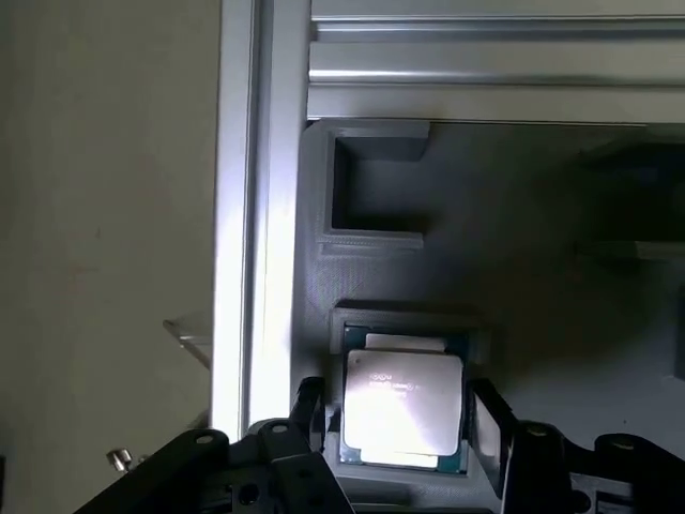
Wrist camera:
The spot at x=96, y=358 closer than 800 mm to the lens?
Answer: nope
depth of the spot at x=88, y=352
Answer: 1035 mm
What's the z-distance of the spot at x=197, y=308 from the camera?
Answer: 996 mm
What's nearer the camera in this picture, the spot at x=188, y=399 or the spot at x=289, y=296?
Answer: the spot at x=289, y=296
